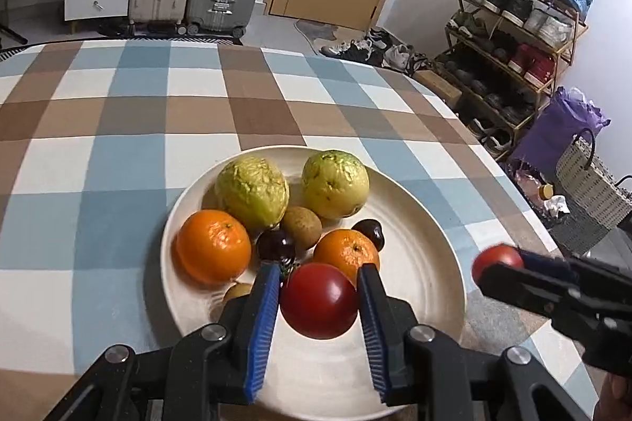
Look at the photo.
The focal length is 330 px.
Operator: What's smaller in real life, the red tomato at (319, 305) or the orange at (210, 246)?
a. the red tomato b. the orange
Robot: a.
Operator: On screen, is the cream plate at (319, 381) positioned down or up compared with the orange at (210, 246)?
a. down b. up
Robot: a.
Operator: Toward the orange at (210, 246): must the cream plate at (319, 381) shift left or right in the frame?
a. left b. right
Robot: a.
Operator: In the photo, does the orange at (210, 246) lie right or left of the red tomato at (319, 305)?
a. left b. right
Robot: a.
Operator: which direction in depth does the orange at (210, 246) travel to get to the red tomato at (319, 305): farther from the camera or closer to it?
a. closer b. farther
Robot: a.
